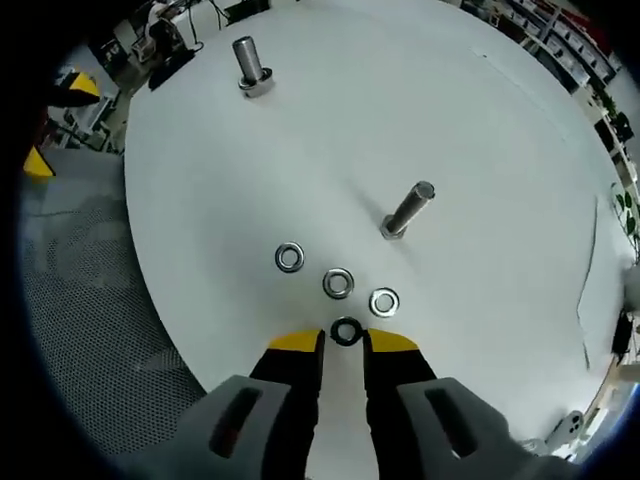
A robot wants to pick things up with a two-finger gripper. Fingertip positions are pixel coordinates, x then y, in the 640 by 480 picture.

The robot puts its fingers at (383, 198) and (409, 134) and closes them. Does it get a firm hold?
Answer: No

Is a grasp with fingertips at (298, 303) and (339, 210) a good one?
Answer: No

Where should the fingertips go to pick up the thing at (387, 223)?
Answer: [[389, 258], [418, 176]]

